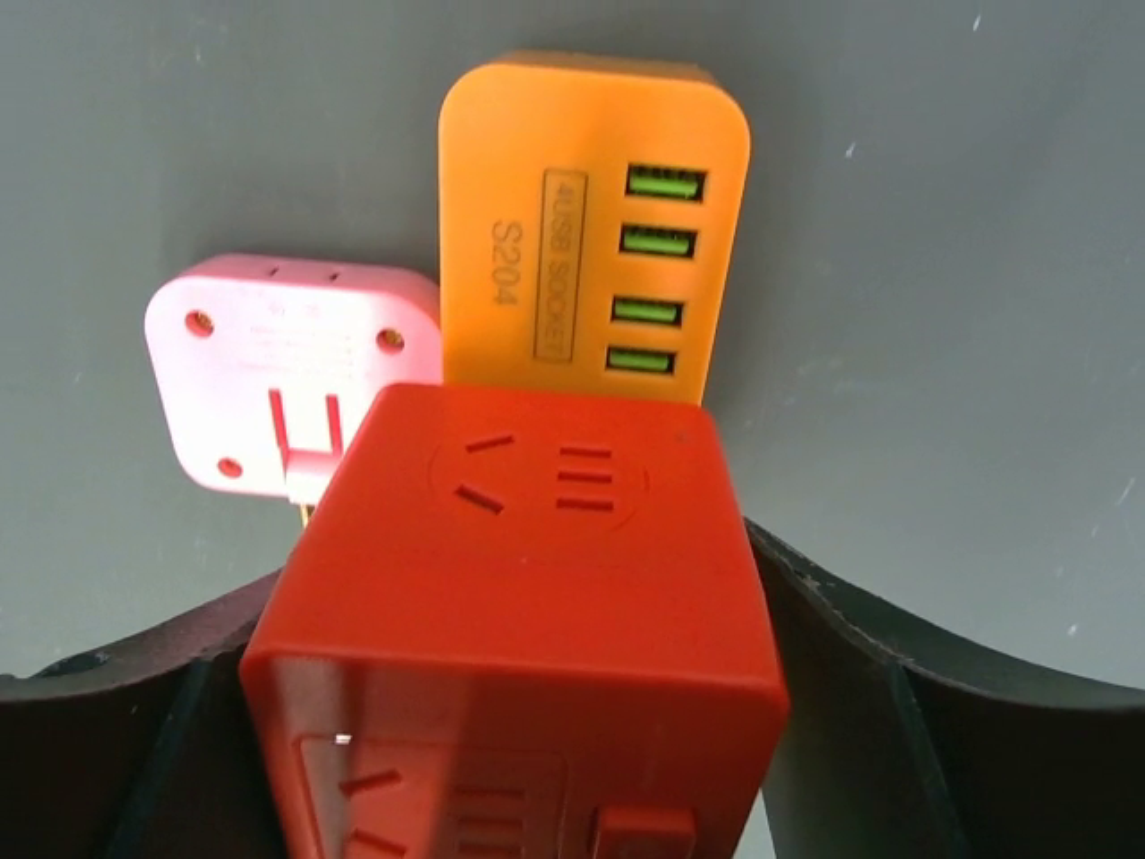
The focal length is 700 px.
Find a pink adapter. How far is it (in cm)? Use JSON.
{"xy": [272, 349], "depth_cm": 14.6}
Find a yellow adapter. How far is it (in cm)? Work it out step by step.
Pixel: (594, 170)
Opposite edges: (441, 212), (731, 236)
Span in the image = sqrt((731 - 441)^2 + (236 - 212)^2) = 291 px
Real span ≈ 4.8 cm
Distance = focal length * real span / span in the image = 700 * 4.8 / 291 = 11.5 cm
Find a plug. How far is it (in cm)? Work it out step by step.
Pixel: (510, 657)
Opposite edges: (260, 621), (768, 621)
Span in the image = 768 - 260 = 508 px
Real span ≈ 6.0 cm
Distance = focal length * real span / span in the image = 700 * 6.0 / 508 = 8.3 cm
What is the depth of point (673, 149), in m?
0.11
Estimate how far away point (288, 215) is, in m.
0.15
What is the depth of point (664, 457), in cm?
11.1
